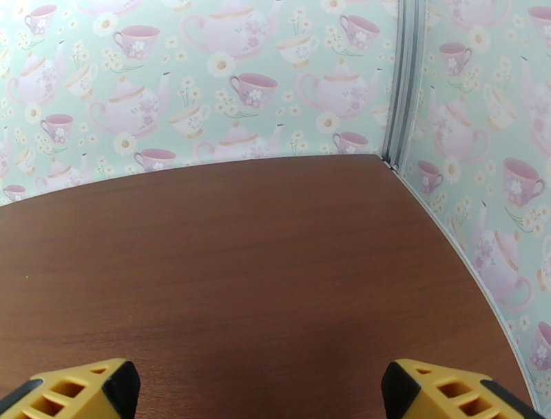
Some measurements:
From the viewpoint of this photo, the point at [218, 267] is 25.2 cm away.
The picture puts the point at [180, 358] at a depth of 18.6 cm.
Looking through the camera, the point at [191, 355] is about 18.8 cm away.
The straight-line distance between the point at [466, 275] and the point at [180, 358] is 27.3 cm.
The camera sees the point at [336, 133] at a depth of 44.3 cm.
Measured in 3D, the distance from the point at [191, 355] to the point at [417, 78] is 46.6 cm.
